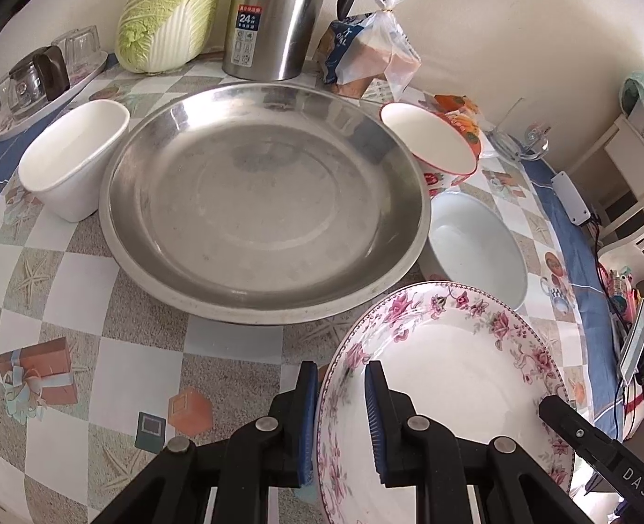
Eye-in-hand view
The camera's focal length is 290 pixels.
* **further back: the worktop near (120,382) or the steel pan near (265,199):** The steel pan
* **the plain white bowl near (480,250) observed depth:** 244mm
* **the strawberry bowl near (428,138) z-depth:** 303mm
